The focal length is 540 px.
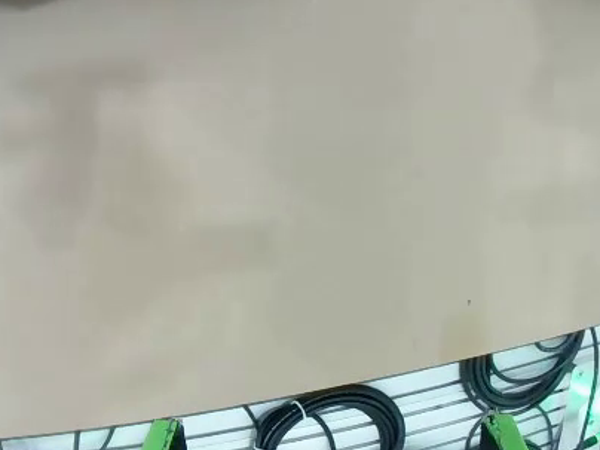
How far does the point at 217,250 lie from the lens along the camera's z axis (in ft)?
1.158

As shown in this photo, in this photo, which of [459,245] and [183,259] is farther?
[459,245]

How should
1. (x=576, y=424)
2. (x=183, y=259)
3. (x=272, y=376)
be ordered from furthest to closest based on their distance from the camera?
(x=576, y=424) → (x=272, y=376) → (x=183, y=259)

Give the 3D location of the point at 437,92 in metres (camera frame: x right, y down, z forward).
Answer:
(0.095, -0.093, 0.359)

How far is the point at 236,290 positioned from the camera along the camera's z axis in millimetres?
362

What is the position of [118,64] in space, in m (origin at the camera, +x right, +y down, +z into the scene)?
(-0.113, -0.101, 0.312)

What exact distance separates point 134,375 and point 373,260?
19.0cm

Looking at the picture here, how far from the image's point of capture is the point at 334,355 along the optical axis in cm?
39.0

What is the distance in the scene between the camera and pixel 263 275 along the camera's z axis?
36.4 centimetres

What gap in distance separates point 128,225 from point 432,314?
23.3 centimetres

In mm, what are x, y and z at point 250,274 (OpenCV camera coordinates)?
(-34, 33, 361)

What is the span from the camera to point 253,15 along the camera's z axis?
0.322m

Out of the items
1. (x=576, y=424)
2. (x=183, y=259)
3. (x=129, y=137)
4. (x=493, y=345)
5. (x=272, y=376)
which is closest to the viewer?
(x=129, y=137)

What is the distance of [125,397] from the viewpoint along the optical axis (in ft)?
1.191

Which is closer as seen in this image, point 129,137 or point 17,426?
point 129,137

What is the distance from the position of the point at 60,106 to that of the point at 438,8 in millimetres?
258

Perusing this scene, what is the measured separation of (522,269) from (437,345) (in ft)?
0.306

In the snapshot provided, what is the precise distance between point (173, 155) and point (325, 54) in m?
0.117

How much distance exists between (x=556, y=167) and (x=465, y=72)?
111 millimetres

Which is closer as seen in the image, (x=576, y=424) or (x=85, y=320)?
(x=85, y=320)

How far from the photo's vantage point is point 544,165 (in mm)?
390

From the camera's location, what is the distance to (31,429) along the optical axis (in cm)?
35.3

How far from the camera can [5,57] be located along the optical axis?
11.56 inches
